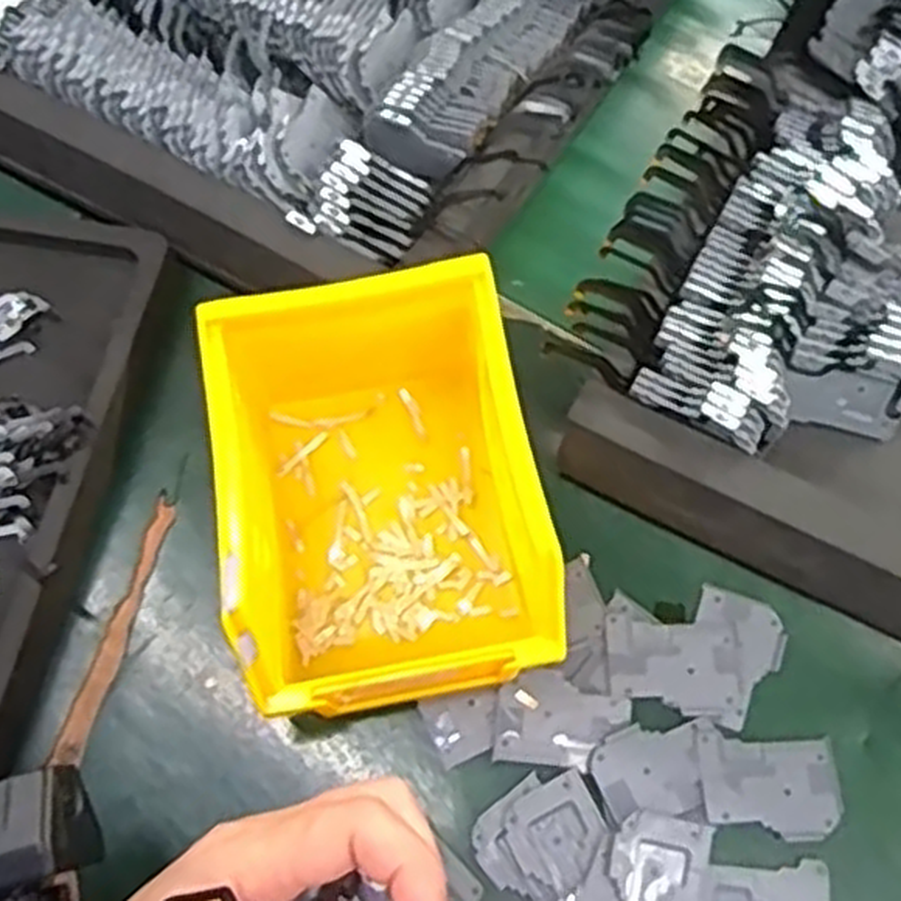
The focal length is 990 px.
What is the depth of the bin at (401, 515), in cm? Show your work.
Edge pixels: (337, 281), (413, 702)
Actual span ≈ 15.1 cm
Span in pixels = sqrt((413 - 337)^2 + (702 - 281)^2) = 428 px
Depth = focal length * actual span / span in pixels = 990 * 15.1 / 428 = 34.9 cm
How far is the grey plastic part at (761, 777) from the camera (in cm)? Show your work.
Edge pixels: (701, 785), (840, 785)
Actual span ≈ 4.8 cm
Span in pixels = 840 - 701 = 139 px
Depth = focal length * actual span / span in pixels = 990 * 4.8 / 139 = 34.2 cm
